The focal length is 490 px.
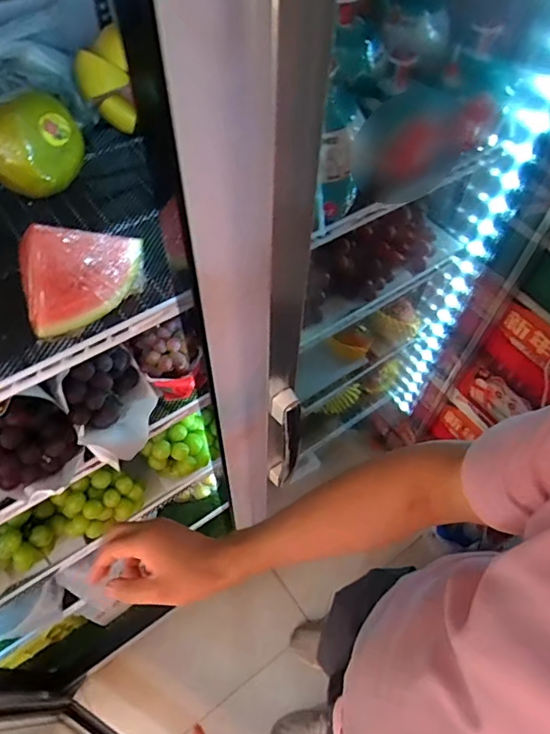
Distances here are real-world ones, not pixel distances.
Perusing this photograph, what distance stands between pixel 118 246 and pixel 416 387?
0.948 meters

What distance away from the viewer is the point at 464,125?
0.654 metres

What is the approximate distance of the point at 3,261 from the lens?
58.4 cm

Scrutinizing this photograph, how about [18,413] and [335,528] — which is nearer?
[335,528]

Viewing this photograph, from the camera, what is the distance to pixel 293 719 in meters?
1.290

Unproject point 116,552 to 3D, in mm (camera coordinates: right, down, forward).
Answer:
(-153, 179, 475)

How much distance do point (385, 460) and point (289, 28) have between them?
1.208 ft

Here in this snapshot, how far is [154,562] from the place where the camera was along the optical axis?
464 millimetres

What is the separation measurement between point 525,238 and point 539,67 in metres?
0.266

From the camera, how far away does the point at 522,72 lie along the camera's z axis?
2.243 feet

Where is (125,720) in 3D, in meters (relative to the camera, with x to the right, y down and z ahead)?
(-0.389, 0.918, 1.273)

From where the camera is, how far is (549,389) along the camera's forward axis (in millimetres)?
1035

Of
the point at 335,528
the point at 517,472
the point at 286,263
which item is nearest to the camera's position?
the point at 517,472

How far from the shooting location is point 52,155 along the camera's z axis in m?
0.588

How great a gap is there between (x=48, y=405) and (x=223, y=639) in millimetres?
1092

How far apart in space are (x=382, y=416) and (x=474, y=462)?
1222mm

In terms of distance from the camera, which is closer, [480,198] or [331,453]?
[480,198]

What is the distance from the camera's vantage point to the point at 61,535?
2.716 ft

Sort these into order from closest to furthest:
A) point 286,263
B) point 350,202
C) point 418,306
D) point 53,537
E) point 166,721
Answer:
point 286,263, point 350,202, point 53,537, point 418,306, point 166,721

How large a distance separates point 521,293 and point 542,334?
97 mm

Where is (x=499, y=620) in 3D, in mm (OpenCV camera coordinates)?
(139, 157, 304)

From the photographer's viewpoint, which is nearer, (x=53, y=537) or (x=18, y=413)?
(x=18, y=413)

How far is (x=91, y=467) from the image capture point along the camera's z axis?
0.661 meters
